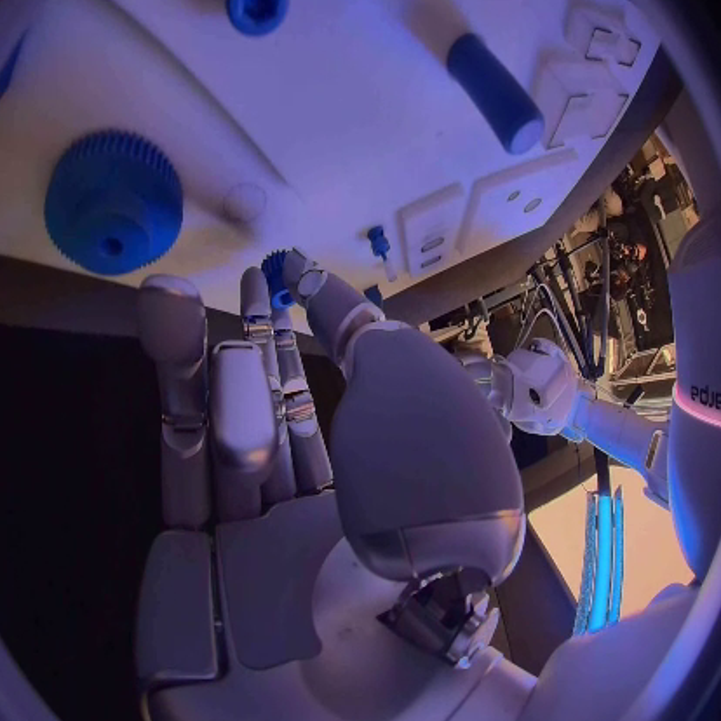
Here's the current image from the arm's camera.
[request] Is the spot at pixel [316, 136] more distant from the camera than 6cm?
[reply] yep
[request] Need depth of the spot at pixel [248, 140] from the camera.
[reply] 0.071m
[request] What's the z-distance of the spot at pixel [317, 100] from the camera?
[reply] 0.062m
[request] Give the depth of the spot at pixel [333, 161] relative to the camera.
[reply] 0.092m
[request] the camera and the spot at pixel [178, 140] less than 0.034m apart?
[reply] nope
